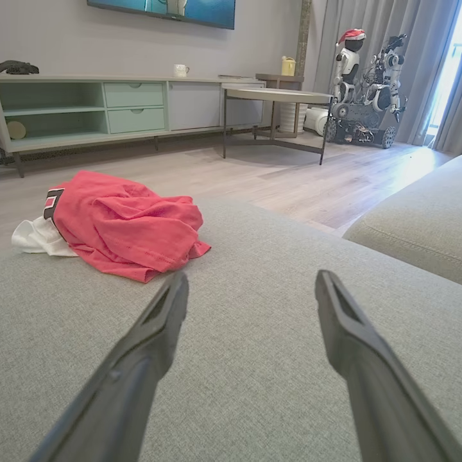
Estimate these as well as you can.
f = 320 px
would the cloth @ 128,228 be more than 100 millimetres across yes
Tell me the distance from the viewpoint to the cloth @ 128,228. 13.4 inches or so.
